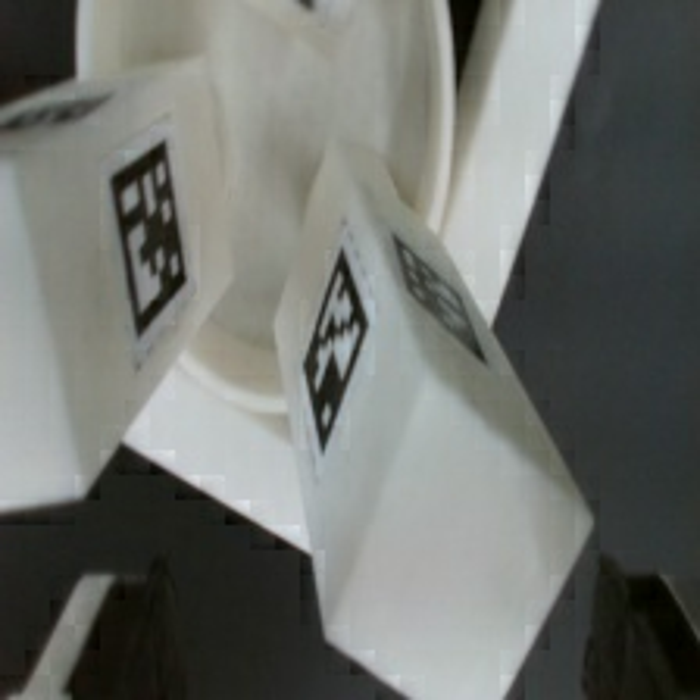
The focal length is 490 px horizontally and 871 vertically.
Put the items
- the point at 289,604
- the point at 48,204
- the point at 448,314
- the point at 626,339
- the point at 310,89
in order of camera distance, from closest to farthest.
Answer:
the point at 48,204 → the point at 448,314 → the point at 310,89 → the point at 626,339 → the point at 289,604

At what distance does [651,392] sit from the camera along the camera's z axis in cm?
18.7

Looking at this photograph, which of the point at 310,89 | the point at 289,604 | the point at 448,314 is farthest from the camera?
the point at 289,604

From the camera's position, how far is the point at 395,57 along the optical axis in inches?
5.85

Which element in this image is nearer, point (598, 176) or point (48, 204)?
point (48, 204)

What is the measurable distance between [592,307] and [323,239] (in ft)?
0.35

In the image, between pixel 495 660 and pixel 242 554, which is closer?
pixel 495 660

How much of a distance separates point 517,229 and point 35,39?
0.15 metres

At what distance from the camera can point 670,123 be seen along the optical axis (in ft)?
0.54

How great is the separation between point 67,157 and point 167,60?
66 millimetres

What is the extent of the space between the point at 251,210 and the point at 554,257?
10.5 centimetres

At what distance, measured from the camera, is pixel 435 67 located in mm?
136

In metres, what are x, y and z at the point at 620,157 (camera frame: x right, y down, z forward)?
(0.089, -0.035, 0.166)

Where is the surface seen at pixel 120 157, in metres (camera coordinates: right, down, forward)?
(-0.046, -0.021, 0.098)

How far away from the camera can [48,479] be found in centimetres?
8.6

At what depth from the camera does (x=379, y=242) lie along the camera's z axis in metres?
0.10

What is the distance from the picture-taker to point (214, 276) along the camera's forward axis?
0.14 metres

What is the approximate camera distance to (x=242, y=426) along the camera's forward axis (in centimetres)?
15.5

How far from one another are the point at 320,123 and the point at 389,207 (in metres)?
0.04

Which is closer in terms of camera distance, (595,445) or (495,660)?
(495,660)

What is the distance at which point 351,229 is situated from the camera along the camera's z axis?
0.11 metres

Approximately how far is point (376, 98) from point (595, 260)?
0.09 meters

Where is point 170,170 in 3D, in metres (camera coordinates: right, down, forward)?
(-0.043, -0.023, 0.115)
